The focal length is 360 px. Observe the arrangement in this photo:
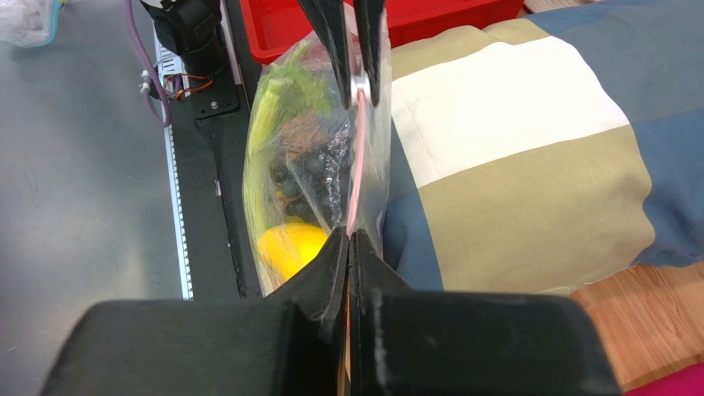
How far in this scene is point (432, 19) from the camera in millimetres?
502

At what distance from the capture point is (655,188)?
0.305 meters

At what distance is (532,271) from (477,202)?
8.5 centimetres

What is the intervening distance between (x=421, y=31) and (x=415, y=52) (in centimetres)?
12.5

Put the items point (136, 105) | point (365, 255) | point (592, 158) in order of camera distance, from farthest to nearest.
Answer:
point (136, 105) → point (592, 158) → point (365, 255)

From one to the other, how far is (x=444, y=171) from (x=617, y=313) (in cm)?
28.0

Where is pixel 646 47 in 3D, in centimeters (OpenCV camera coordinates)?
(29.0, -14.6, 34.1)

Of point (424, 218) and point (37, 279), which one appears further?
point (37, 279)

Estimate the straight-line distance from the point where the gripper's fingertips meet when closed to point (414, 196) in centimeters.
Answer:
20.1

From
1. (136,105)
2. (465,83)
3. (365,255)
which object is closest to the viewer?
(365,255)

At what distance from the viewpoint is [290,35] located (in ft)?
1.976

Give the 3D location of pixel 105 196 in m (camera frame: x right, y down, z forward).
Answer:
(-0.343, -0.001, 0.498)

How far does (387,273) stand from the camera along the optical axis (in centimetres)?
9.9

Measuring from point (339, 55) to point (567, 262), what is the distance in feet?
0.947

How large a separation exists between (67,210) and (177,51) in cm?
27.0

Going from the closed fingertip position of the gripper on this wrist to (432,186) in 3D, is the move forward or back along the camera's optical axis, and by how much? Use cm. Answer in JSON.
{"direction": "forward", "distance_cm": 18.3}

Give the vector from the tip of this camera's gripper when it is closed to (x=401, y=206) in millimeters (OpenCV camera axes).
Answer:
(53, -8, 196)

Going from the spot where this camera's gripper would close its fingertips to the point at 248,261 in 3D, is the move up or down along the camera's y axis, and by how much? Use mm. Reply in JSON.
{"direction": "down", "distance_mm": 64}

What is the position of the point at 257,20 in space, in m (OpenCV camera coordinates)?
(-0.145, -0.283, 0.564)

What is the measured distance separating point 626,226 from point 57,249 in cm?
65.7

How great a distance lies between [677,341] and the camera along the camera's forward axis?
1.273ft

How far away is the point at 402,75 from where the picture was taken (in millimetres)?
399

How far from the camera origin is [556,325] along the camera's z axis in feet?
0.106

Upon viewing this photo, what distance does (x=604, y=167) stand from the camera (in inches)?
12.03

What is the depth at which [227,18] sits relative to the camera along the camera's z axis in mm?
626

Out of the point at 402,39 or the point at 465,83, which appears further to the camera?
the point at 402,39

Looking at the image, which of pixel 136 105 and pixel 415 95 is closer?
pixel 415 95
